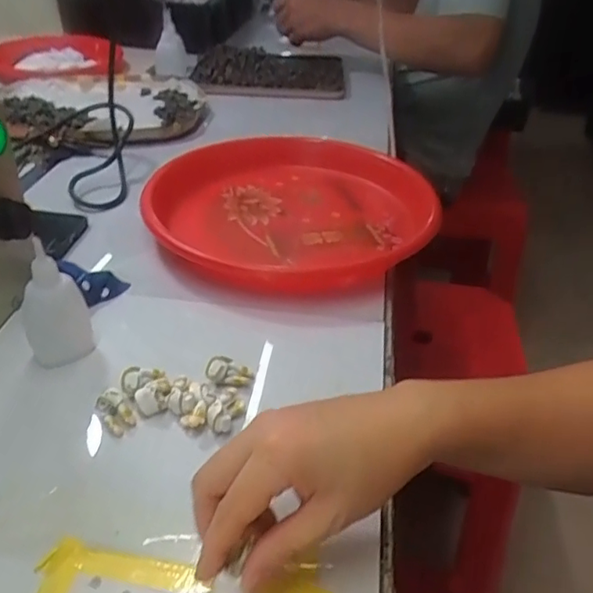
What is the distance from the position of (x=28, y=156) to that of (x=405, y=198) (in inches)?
18.69

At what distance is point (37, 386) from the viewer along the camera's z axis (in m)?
0.417

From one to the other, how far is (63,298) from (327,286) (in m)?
0.208

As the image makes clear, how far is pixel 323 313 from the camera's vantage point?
49.3 centimetres

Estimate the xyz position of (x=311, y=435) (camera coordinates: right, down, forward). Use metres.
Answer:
(0.007, 0.063, 0.265)

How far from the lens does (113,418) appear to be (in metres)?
0.383

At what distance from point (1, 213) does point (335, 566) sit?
343mm

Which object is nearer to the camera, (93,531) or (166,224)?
(93,531)

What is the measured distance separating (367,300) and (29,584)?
0.315 m

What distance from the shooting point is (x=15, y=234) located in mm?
448

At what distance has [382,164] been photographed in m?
0.677

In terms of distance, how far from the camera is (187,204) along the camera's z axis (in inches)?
23.10

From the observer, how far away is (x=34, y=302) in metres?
0.404

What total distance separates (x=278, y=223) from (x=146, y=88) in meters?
0.477

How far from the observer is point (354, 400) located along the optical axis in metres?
0.294

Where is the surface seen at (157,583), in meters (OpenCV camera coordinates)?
(-0.072, 0.148, 0.301)

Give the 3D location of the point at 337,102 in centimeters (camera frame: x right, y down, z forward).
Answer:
(6.4, -30.2, 91.0)

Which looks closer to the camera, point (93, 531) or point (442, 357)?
point (93, 531)

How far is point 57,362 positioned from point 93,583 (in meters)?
0.179

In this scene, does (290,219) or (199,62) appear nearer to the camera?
(290,219)

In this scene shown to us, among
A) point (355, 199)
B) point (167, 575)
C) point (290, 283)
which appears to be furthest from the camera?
point (355, 199)

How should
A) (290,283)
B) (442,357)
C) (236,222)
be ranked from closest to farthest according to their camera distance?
1. (290,283)
2. (236,222)
3. (442,357)

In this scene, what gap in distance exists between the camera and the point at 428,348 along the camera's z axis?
0.901 metres
